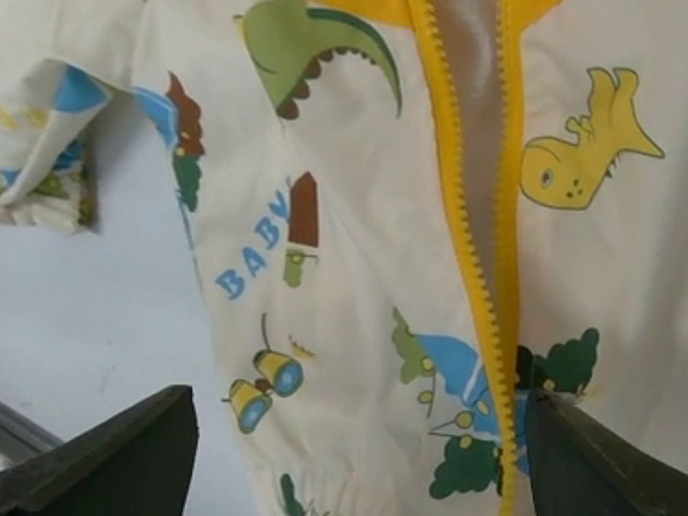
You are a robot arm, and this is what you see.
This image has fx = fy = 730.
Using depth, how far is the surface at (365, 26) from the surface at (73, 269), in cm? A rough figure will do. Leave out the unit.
28

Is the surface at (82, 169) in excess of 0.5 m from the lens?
no

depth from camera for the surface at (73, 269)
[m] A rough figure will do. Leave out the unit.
0.45

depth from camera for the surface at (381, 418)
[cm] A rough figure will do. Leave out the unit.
28

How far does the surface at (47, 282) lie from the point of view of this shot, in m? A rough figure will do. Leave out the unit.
0.47

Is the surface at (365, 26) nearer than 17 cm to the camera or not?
no

